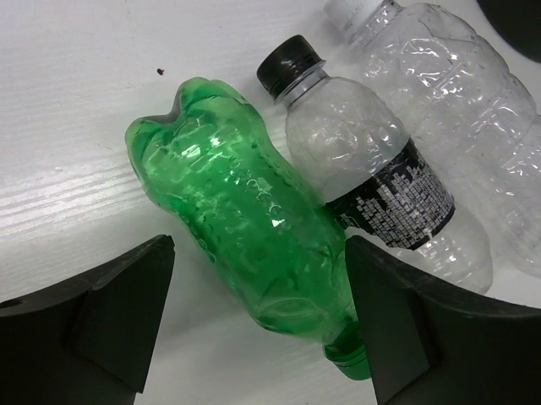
Input: The spot at 79,153 closer than the spot at 210,110? Write 1 for yes and 0 for no.
Output: 0
Input: The spot at 230,362 is less than 10 cm from camera, true? Write 1 for yes and 0 for no.
Output: 0
Input: Who is nearer to the camera, the spot at 52,297 or the spot at 492,35? Reply in plain English.
Output: The spot at 52,297 is nearer the lens.
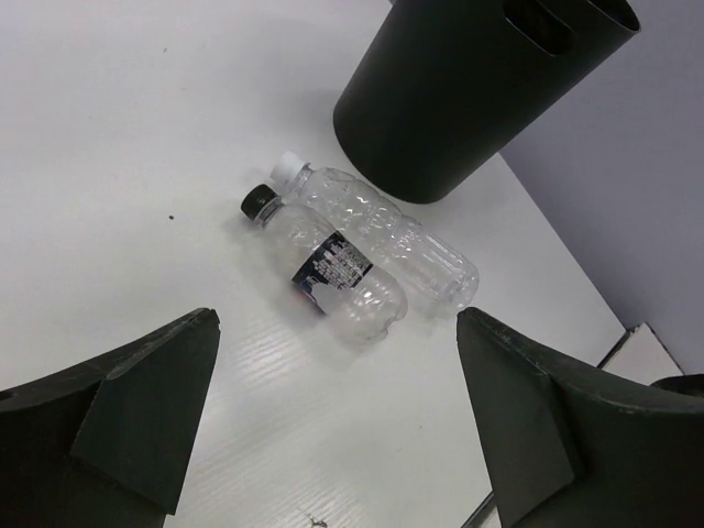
Input: The spot at 441,257 closer than the spot at 231,26? Write 1 for yes and 0 for no.
Output: 1
Input: The spot at 171,53 is less than 67 cm from camera, true? Write 1 for yes and 0 for no.
Output: 1
Input: Who is nearer to the camera, the spot at 286,88 or the spot at 86,294? Reply in plain English.
Output: The spot at 86,294 is nearer the lens.
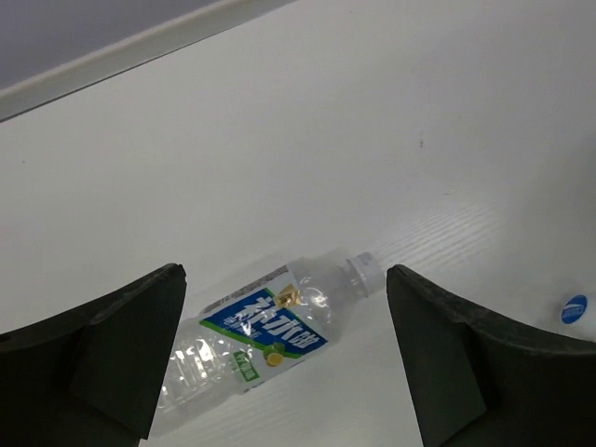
Input: The spot at 566,26 is less than 10 cm from camera, true? Write 1 for yes and 0 for no.
Output: 0
